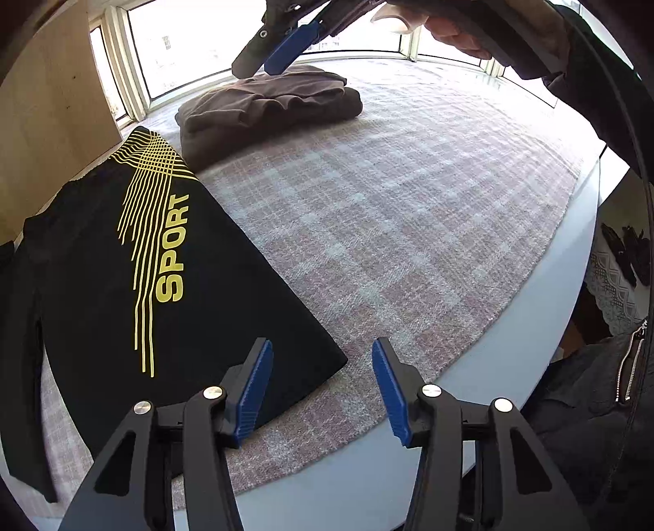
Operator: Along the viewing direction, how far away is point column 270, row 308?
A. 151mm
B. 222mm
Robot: A
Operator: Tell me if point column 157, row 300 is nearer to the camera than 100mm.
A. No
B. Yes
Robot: A
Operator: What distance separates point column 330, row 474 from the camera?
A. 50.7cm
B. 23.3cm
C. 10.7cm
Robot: C
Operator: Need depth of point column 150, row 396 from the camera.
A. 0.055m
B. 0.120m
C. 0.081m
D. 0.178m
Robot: B
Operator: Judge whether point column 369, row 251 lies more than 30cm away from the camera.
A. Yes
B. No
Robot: B
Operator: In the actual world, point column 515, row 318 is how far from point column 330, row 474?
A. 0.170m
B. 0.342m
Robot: A
